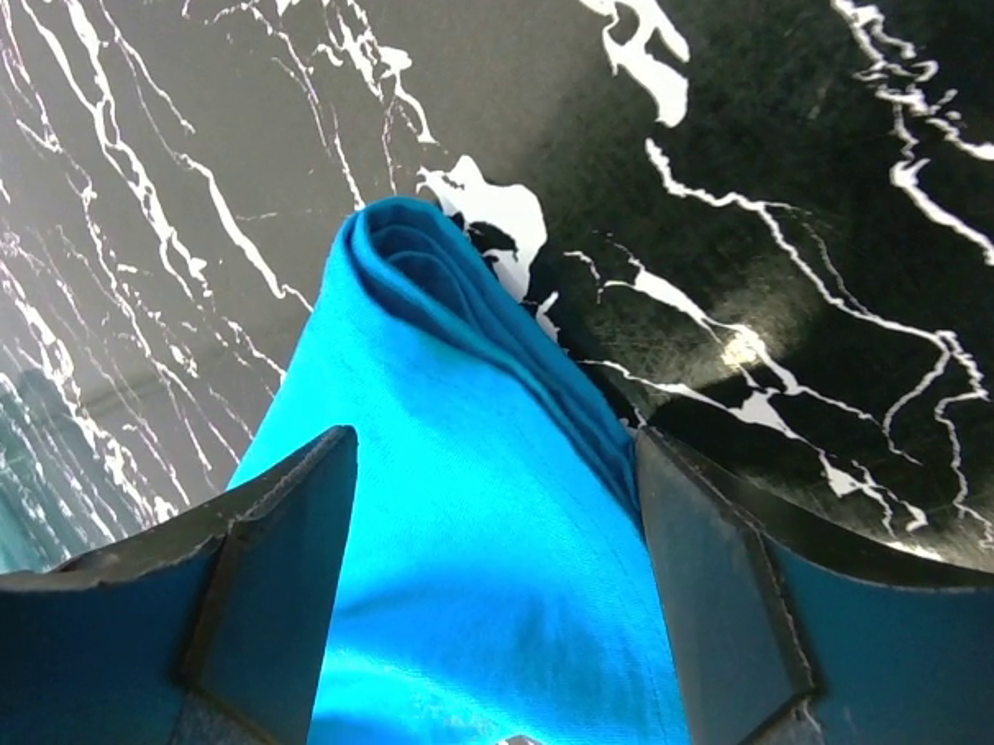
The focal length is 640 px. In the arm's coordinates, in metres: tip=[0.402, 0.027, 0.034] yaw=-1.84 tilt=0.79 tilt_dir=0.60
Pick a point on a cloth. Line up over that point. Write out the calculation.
Cloth: pixel (497, 601)
Spot straight below the gripper: (520, 424)
Gap right in the image ≈ -0.004 m
Gap up in the image ≈ -0.055 m
Image right, in the arm's axes = (cos(yaw), sin(yaw)) = (cos(-1.84), sin(-1.84)) = (-0.266, -0.964)
Image up, in the arm's axes = (-sin(yaw), cos(yaw)) = (0.964, -0.266)
Move = gap right * image right + gap up * image up = -0.004 * (-0.266, -0.964) + (-0.055) * (0.964, -0.266) = (-0.052, 0.018) m
Target = tip + move = (0.402, 0.027) + (-0.052, 0.018) = (0.350, 0.045) m
Distance to move = sqrt((-0.052)^2 + 0.018^2) = 0.055 m
Lined up to begin with (within 0.02 m)? 0.055 >= 0.02, so no
